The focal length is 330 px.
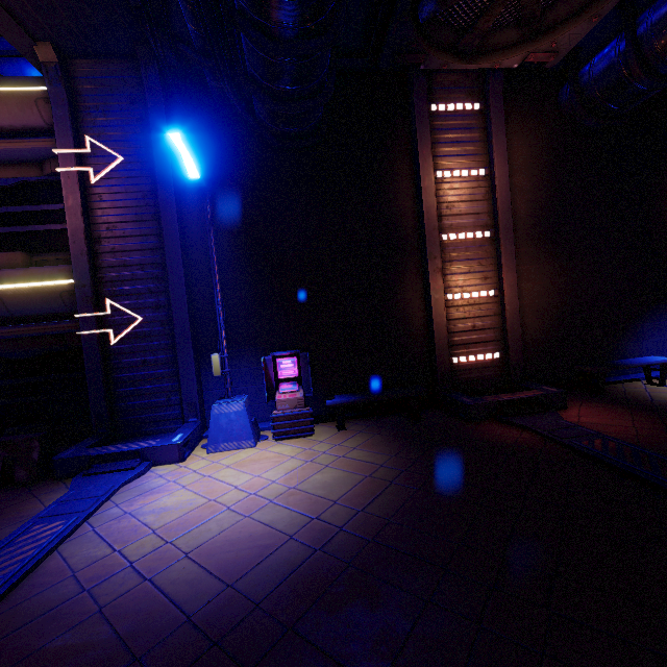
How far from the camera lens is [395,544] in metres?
3.81

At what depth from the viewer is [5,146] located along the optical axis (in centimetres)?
832

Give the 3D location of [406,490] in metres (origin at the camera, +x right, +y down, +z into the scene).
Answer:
(1.09, 2.33, 4.95)

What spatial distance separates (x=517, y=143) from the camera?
9516 mm

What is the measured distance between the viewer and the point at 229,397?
7734 millimetres

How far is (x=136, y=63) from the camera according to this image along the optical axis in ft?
26.2

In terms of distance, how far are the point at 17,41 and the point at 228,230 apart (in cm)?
566

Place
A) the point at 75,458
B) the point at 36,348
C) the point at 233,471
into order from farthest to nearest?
1. the point at 36,348
2. the point at 75,458
3. the point at 233,471

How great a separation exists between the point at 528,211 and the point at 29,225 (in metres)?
14.0

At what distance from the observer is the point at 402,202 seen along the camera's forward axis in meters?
9.17

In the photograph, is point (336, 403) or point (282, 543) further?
point (336, 403)

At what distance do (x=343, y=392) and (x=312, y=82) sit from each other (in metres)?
7.13

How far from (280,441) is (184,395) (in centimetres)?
273

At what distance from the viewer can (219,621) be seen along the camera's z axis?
3.02m

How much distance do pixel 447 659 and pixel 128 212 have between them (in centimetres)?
983

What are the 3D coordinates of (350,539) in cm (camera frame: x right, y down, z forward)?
(20, 245, 397)

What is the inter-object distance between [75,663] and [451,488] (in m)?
4.44

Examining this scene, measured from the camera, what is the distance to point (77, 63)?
308 inches

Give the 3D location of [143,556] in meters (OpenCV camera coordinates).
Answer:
(-2.31, 2.70, 4.04)

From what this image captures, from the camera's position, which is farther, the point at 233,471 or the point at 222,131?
the point at 222,131

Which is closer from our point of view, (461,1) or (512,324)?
(461,1)

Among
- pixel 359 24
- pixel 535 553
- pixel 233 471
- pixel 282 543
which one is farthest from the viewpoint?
pixel 359 24

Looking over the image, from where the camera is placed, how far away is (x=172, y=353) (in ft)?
27.6
